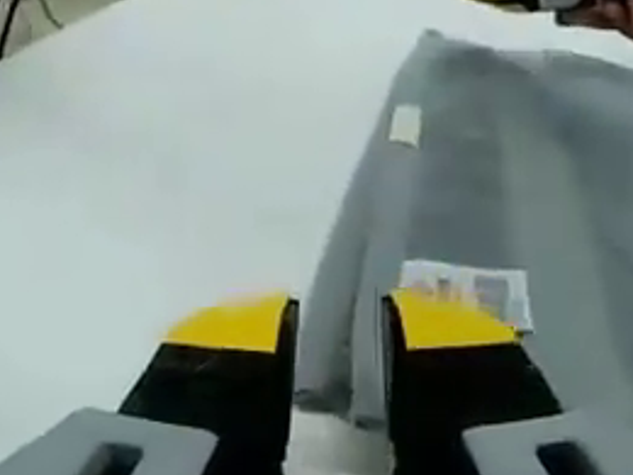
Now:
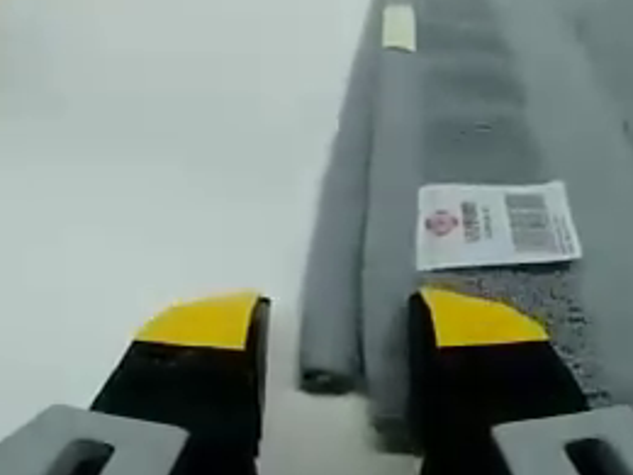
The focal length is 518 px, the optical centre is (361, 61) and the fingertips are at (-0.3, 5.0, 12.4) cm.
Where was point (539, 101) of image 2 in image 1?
[519, 198]
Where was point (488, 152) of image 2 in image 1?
[466, 239]
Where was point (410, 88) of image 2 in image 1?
[408, 178]
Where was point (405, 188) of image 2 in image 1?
[392, 261]
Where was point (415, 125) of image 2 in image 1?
[407, 210]
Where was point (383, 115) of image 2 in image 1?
[381, 199]
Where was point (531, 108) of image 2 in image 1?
[511, 204]
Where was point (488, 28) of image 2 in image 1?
[484, 130]
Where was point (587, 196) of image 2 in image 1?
[546, 282]
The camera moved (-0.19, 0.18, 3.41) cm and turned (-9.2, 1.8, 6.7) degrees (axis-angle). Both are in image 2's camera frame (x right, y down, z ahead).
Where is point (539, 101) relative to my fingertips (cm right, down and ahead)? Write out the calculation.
In image 1: (519, 198)
Lens distortion: too large to triangulate
Depth ≈ 20.6 cm
Right of the camera ≈ 7.4 cm
Down from the camera ≈ 1.7 cm
Offset = (right, down, depth) - fingertips = (7.4, 1.7, 20.6) - (-0.3, 5.0, 12.4) = (7.7, -3.3, 8.2) cm
Would the fingertips close on that exact spot? no
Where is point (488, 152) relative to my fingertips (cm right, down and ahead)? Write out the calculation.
In image 1: (466, 239)
Lens distortion: too large to triangulate
Depth ≈ 17.5 cm
Right of the camera ≈ 4.4 cm
Down from the camera ≈ 3.2 cm
Offset = (right, down, depth) - fingertips = (4.4, 3.2, 17.5) - (-0.3, 5.0, 12.4) = (4.7, -1.8, 5.1) cm
Would the fingertips close on that exact spot? no
